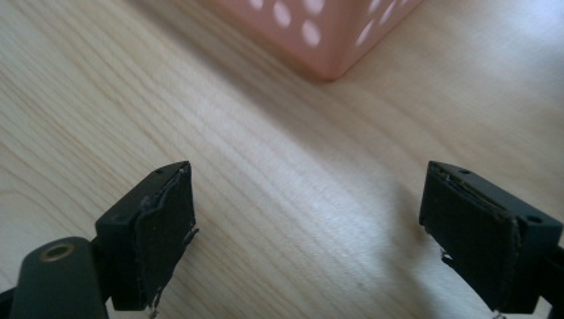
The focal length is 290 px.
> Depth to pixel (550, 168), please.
Roughly 112 mm.
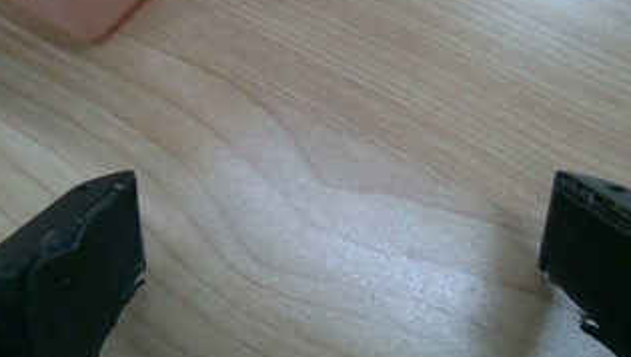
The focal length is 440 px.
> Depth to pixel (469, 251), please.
Roughly 105 mm.
